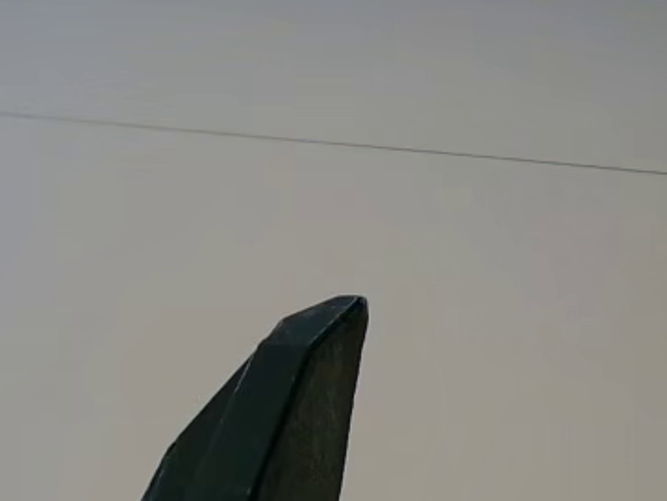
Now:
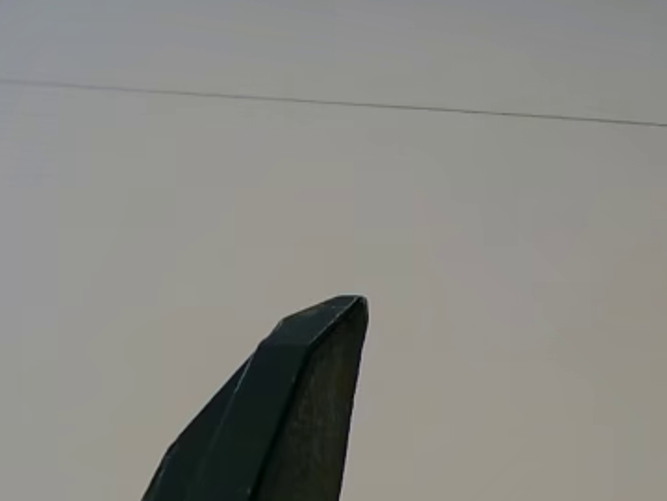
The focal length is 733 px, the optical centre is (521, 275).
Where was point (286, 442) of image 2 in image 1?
on the gripper
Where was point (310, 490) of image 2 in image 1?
on the gripper
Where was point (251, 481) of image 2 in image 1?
on the gripper
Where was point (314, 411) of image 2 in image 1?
on the gripper
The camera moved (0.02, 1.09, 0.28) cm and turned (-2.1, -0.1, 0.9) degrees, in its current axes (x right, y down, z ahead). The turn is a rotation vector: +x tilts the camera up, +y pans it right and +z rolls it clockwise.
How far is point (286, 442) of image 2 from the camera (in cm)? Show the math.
Same point in image 1: it moves with the camera, so can't triangulate
Depth by eye ≈ 8.5 cm
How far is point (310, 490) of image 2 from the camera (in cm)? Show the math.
Same point in image 1: it moves with the camera, so can't triangulate
Depth by eye ≈ 9.3 cm
